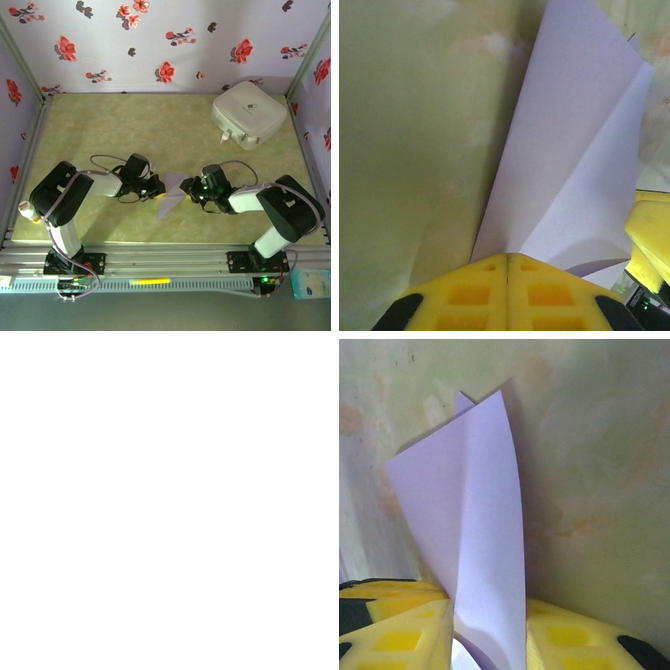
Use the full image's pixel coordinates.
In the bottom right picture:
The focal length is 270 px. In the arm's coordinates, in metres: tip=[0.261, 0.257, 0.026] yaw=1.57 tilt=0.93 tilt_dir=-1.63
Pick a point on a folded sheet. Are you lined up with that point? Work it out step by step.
Folded sheet: at (469, 525)
Where the gripper would land if lowered vertically: (499, 601)
Gap right in the image ≈ -0.019 m
Gap up in the image ≈ 0.022 m
Image right, in the arm's axes = (cos(yaw), sin(yaw)) = (cos(1.57), sin(1.57)) = (0.001, 1.000)
Image up, in the arm's axes = (-sin(yaw), cos(yaw)) = (-1.000, 0.001)
Move = gap right × image right + gap up × image up = -0.019 × (0.001, 1.000) + 0.022 × (-1.000, 0.001) = (-0.022, -0.019) m
Goal = tip + move = (0.261, 0.257) + (-0.022, -0.019) = (0.239, 0.238) m
Distance to move = √((-0.022)² + (-0.019)²) = 0.029 m
Lined up (within 0.02 m)? 0.029 ≥ 0.02, so no
